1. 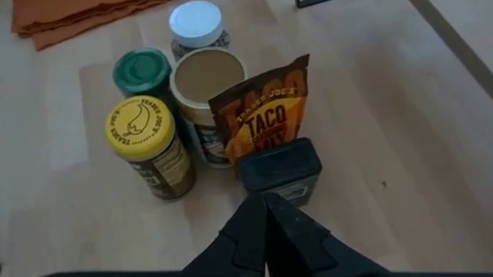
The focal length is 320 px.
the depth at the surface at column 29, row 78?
roughly 0.393 meters

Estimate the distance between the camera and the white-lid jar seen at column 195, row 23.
roughly 0.272 meters

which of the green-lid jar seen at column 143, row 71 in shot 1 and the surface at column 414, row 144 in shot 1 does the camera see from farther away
the surface at column 414, row 144 in shot 1

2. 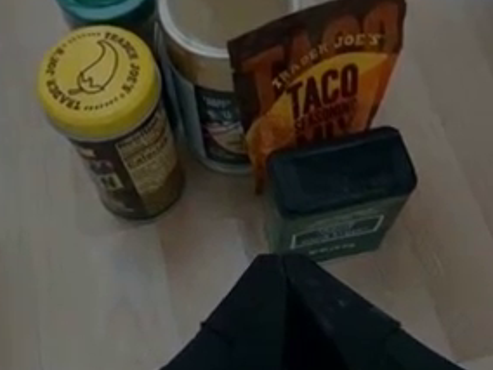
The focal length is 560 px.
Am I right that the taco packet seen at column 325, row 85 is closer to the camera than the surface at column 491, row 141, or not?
yep

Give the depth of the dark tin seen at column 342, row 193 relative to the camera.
roughly 0.230 meters

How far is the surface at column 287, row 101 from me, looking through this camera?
roughly 0.247 meters

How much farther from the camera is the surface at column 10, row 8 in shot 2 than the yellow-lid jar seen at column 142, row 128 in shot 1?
0.157 meters

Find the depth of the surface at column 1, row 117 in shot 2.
roughly 0.343 meters

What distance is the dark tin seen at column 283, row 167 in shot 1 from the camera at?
roughly 0.234 meters

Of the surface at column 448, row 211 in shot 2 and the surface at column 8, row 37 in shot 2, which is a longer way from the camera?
the surface at column 8, row 37 in shot 2

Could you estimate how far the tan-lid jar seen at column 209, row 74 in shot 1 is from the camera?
roughly 0.241 meters

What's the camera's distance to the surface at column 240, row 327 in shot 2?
roughly 0.073 meters

